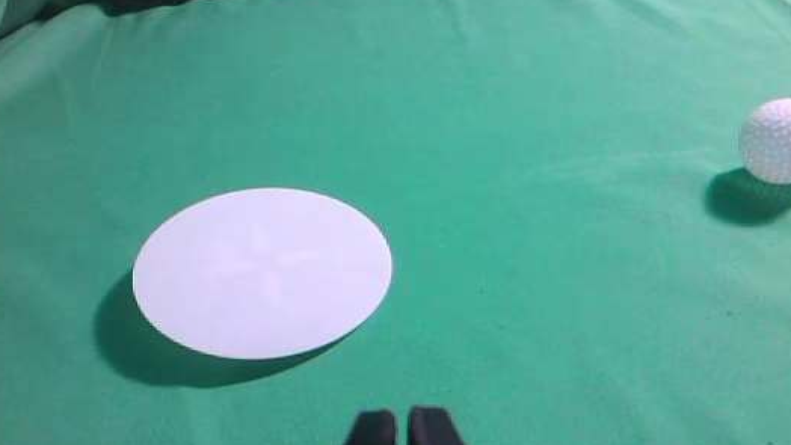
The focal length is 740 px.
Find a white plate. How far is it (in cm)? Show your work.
Pixel: (267, 272)
Edges: (133, 273), (391, 273)
Apparent span = 391 - 133 = 258 px
Physical span ≈ 9.7 cm
Distance = focal length · physical span / apparent span = 740 · 9.7 / 258 = 27.8 cm
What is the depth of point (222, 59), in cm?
42.9
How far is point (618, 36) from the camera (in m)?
0.407
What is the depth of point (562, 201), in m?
0.308
